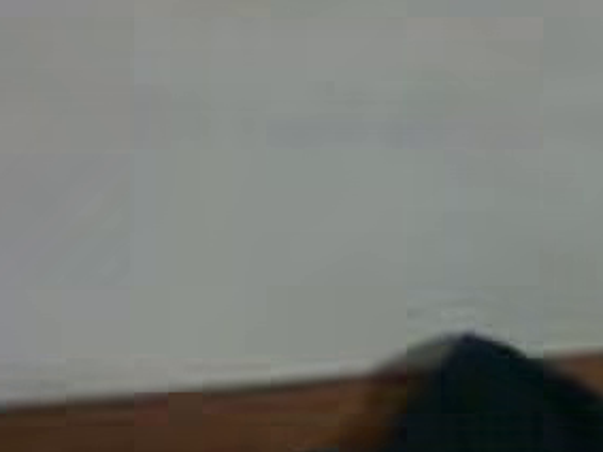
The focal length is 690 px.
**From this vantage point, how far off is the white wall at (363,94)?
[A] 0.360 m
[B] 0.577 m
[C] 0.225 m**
[C] 0.225 m

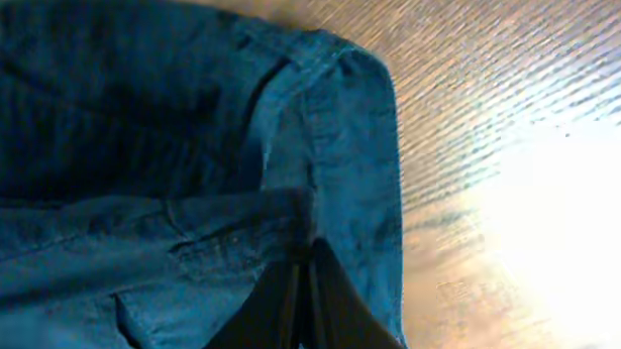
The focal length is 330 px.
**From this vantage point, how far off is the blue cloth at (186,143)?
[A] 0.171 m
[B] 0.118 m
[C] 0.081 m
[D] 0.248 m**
[A] 0.171 m

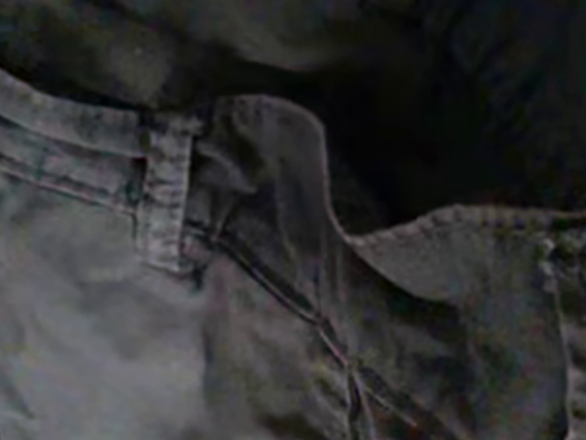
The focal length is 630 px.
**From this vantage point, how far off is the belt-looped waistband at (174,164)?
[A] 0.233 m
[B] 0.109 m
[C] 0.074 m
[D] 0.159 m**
[D] 0.159 m

